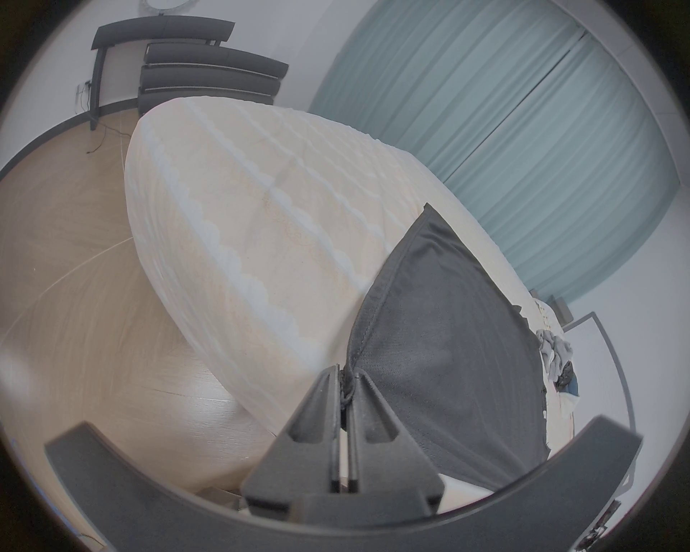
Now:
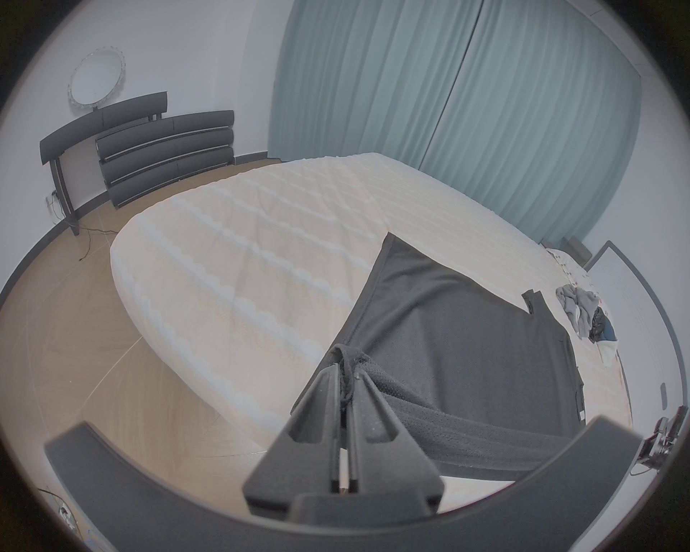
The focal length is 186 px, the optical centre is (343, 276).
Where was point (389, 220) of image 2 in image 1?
[419, 201]
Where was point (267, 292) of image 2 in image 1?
[307, 196]
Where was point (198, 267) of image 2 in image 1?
[238, 151]
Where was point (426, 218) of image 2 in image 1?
[447, 218]
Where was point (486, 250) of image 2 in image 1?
[490, 267]
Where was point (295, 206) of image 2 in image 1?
[340, 152]
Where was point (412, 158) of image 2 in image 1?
[441, 171]
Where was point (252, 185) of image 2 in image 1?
[303, 121]
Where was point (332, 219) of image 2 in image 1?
[372, 176]
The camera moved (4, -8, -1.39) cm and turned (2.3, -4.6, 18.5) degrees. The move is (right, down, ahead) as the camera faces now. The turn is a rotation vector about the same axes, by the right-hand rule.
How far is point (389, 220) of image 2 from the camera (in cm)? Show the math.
Match in image 1: (419, 201)
Lens distortion: too large to triangulate
Depth ≈ 40.2 cm
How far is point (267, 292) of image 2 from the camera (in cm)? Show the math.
Match in image 1: (307, 196)
Lens distortion: small
With the camera's turn undone = (307, 196) rotated by (-2.3, 4.6, -18.5) degrees = (301, 218)
Parallax in y = 218 - 292 = -74 px
Pixels from centre = 218 - 276 = -58 px
Depth = (focal length × move down - pixels from centre × move ahead) / parallax = (186 × (-8) - (-58) × (-1.39)) / (-74) = (-1488 - 80.62) / (-74) = -1568.62 / (-74) = 21.2 cm
